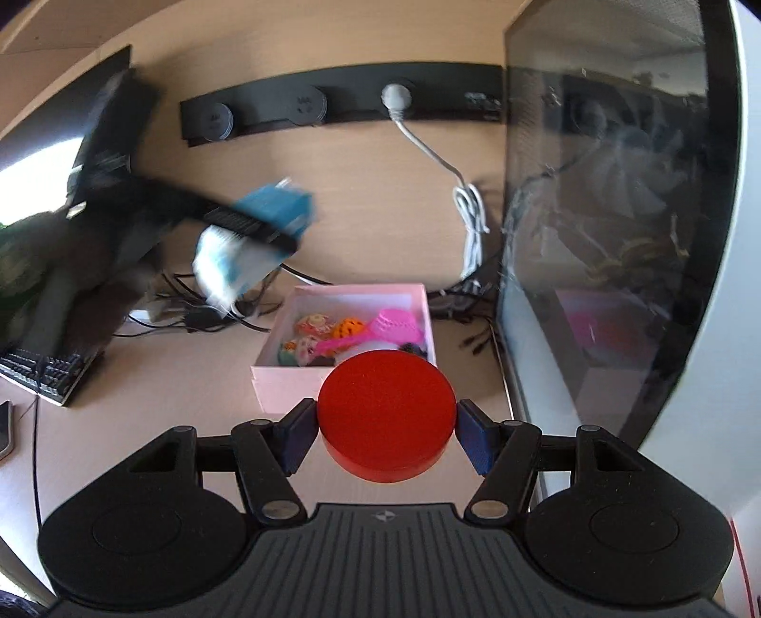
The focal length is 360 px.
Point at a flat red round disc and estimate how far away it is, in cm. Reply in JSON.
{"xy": [385, 409], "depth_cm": 11.8}
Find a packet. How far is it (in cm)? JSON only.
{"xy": [237, 252], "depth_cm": 18.7}
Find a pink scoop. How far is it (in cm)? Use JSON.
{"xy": [380, 328], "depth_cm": 48.5}
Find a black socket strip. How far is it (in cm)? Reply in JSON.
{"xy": [332, 110], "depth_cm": 42.2}
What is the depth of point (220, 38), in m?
0.38
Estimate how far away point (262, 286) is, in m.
0.59
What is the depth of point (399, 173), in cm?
47.5
